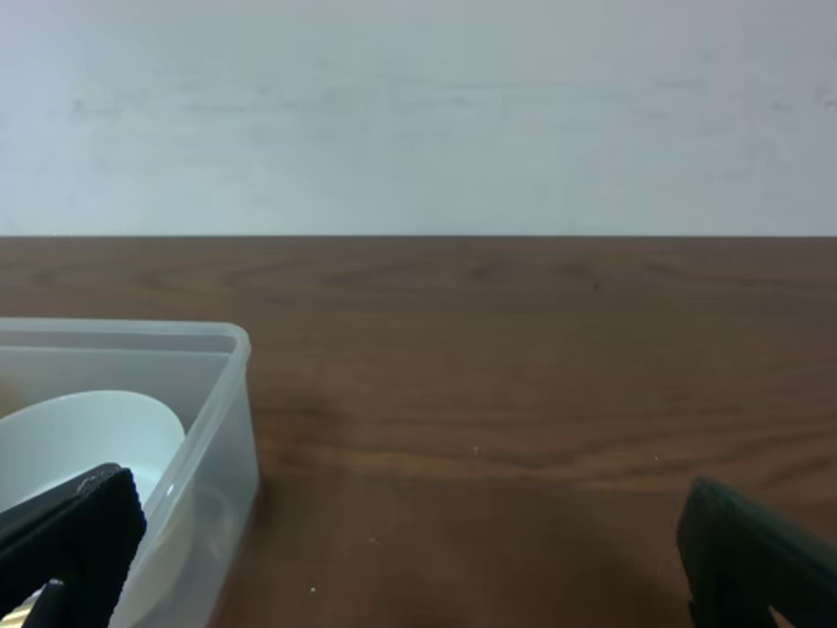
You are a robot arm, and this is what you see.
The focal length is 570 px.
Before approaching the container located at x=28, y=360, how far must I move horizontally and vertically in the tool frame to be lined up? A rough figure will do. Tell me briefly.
You'd move 20cm to the left and 7cm down.
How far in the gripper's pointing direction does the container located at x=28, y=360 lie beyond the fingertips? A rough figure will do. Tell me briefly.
I'd say 18cm.
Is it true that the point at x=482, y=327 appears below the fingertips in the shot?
No.
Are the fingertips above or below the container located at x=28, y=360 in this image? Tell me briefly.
In the image, the fingertips are below the container located at x=28, y=360.
